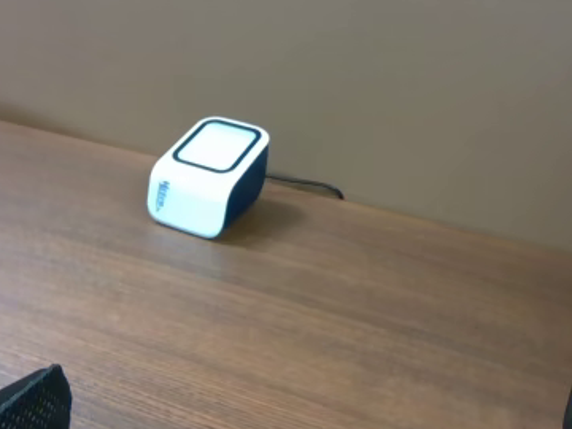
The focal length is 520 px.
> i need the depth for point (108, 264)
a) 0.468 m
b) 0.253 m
a
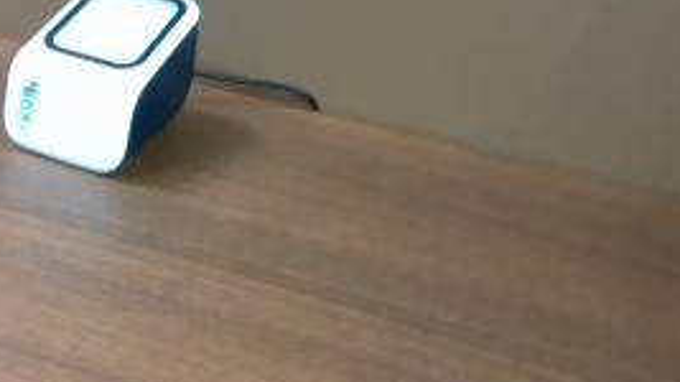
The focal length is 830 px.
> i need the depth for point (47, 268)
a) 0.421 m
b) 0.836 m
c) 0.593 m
a
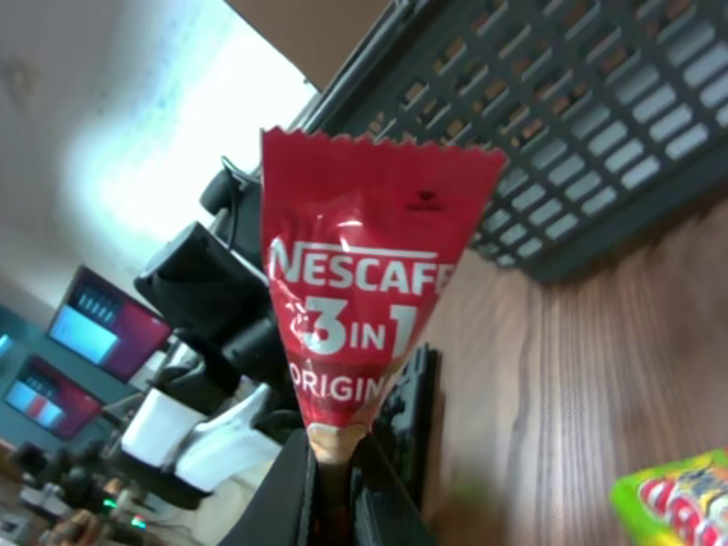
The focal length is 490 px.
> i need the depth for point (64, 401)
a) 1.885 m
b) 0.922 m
a
